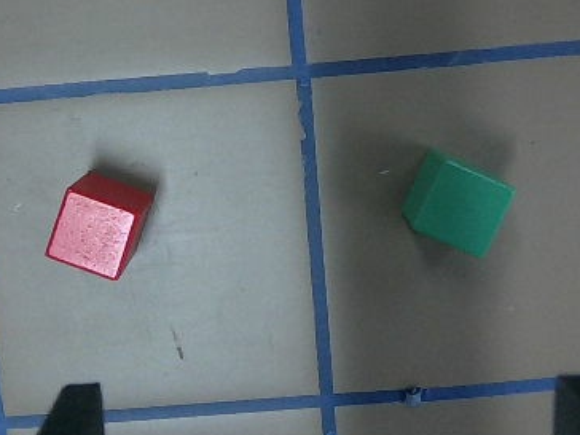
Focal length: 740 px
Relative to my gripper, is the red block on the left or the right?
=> For the red block, it's left.
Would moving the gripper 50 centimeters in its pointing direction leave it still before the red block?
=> Nope.
